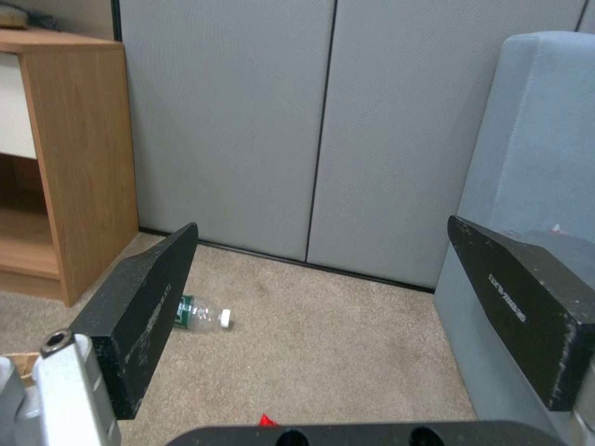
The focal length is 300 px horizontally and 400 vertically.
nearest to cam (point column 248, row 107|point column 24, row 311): point column 24, row 311
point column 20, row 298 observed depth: 57.0 cm
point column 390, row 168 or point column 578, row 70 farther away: point column 390, row 168
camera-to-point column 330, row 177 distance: 71.0 cm
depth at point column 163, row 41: 71.6 cm
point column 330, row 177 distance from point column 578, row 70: 44.9 cm
